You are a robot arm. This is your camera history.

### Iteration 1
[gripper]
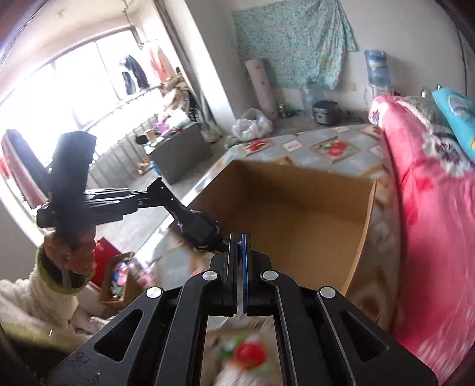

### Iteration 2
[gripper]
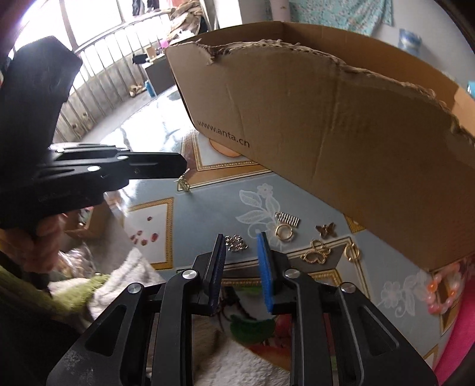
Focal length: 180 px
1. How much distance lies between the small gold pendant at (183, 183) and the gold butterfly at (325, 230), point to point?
approx 0.15 metres
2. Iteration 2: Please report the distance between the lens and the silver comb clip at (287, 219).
It's about 0.15 metres away.
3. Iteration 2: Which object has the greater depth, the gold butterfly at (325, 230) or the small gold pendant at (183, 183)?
The small gold pendant is further.
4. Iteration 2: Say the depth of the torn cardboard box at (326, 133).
About 0.10 metres.
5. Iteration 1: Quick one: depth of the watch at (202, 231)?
About 0.20 metres.
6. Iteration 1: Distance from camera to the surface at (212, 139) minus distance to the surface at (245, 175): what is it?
The surface at (212, 139) is 1.71 metres farther back.
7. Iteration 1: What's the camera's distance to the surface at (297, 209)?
I'd say 0.38 metres.
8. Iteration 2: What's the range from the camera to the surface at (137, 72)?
Around 1.75 metres.
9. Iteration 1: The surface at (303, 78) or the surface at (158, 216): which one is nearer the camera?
The closer one is the surface at (158, 216).
